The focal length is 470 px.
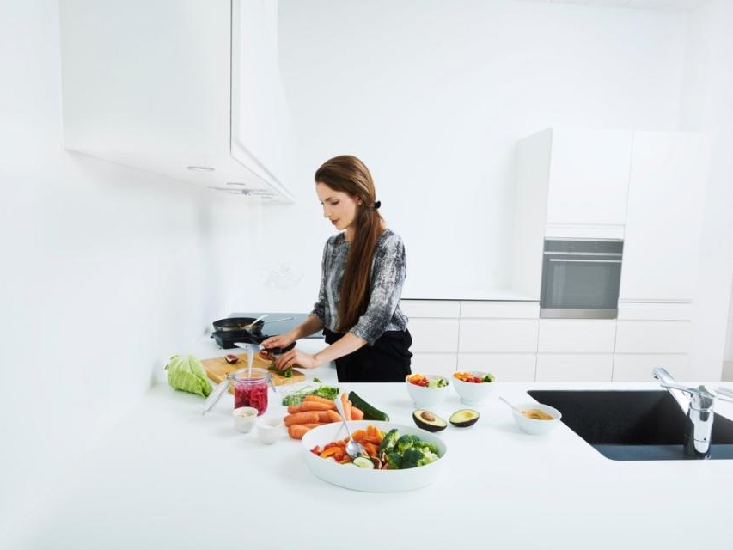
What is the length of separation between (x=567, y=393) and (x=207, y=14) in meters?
1.47

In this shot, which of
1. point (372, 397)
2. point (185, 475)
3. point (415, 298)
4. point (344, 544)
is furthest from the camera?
point (415, 298)

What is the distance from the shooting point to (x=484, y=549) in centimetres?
78

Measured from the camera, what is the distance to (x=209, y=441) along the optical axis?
111 centimetres

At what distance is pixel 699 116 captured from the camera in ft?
11.9

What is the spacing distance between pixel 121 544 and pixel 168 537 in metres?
0.07

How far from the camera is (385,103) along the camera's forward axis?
3583 mm

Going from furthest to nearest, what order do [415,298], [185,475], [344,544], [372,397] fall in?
[415,298] > [372,397] > [185,475] > [344,544]

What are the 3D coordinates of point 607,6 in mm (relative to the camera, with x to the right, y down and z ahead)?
(1853, -2070, 3697)

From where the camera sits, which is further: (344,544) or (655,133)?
(655,133)

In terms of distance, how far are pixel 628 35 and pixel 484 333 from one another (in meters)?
2.61

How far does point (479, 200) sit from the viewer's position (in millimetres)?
3757

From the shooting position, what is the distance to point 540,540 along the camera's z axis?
808 millimetres

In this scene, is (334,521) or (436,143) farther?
(436,143)

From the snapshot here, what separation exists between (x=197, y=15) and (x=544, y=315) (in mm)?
3121

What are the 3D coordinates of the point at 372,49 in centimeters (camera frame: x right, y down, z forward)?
(4, -168, 352)

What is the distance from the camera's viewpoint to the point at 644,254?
11.3 ft

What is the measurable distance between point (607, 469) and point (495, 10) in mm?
3548

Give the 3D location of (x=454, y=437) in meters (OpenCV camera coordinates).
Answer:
(0.21, 0.40, 1.17)

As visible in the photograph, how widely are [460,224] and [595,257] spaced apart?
39.3 inches

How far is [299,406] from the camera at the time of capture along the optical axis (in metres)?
1.23

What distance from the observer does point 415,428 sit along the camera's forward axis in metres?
1.07

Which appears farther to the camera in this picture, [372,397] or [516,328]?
[516,328]
